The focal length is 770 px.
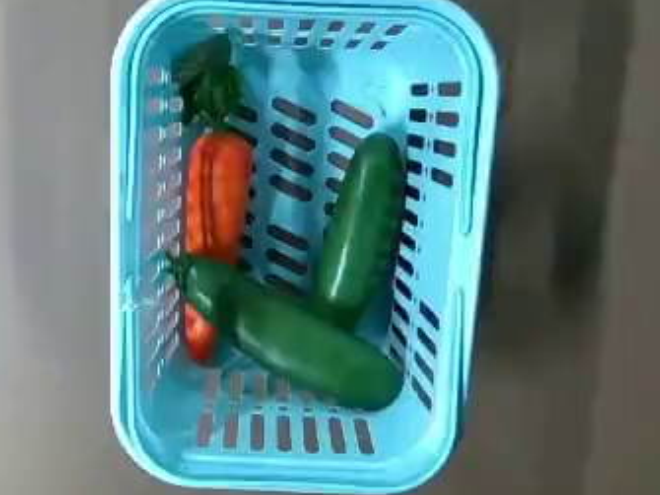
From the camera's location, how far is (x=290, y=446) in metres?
0.47

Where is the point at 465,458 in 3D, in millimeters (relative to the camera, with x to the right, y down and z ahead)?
(105, 166, 606)

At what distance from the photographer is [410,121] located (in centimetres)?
52.5

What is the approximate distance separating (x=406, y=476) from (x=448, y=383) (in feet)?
0.19

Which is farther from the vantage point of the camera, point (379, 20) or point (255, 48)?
point (255, 48)

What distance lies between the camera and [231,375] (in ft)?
1.79

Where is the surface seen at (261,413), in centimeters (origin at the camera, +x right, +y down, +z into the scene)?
(-4.6, 11.0, 50.0)

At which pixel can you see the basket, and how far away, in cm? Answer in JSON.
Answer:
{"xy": [302, 237], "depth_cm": 56.2}

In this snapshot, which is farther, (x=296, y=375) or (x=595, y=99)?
(x=595, y=99)

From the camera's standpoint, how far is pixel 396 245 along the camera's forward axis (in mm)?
544

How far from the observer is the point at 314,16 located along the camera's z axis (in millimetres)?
399

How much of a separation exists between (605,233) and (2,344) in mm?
458

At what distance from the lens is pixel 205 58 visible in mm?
491

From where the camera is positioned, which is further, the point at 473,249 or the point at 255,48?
the point at 255,48

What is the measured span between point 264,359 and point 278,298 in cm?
4.2

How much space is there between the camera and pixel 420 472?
0.43 metres

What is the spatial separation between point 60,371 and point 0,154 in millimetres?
168

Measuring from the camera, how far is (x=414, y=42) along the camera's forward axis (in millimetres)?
453
